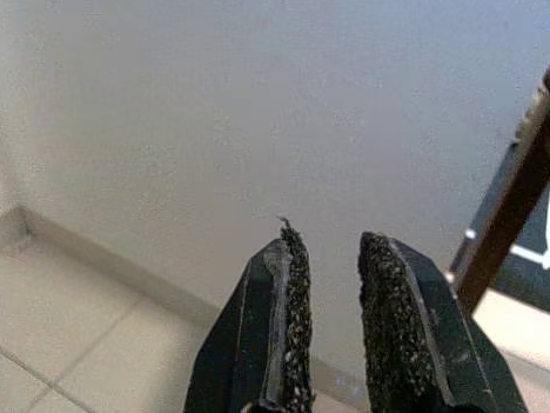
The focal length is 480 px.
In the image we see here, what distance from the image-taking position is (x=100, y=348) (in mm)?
977

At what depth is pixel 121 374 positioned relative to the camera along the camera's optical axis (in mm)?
943

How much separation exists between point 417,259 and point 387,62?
0.45 metres

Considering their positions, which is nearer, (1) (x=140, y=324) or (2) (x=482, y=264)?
(2) (x=482, y=264)

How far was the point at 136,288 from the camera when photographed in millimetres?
1006

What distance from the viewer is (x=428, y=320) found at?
0.08 meters

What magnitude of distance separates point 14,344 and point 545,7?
103.3 centimetres

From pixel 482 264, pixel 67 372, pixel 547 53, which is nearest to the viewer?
pixel 547 53

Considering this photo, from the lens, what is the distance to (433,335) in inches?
2.91

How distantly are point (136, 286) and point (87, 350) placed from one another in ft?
0.50

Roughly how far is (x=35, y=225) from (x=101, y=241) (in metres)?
0.21

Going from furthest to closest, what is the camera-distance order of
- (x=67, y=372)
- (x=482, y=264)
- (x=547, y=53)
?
(x=67, y=372), (x=482, y=264), (x=547, y=53)

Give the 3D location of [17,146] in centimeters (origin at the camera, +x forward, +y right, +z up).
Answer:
(91.8, -48.9, 11.4)

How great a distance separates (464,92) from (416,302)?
18.17 inches

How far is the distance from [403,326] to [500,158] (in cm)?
49.7

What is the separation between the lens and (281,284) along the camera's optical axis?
0.270ft

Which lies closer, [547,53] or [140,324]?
[547,53]

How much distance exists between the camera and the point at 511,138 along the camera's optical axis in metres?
0.50

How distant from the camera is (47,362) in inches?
37.20

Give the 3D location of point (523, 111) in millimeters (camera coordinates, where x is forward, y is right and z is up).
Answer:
(476, 250, 96)

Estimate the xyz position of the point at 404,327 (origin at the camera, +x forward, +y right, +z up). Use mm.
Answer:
(78, 21, -20)

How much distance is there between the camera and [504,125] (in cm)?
49.2

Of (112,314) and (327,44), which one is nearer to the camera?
(327,44)
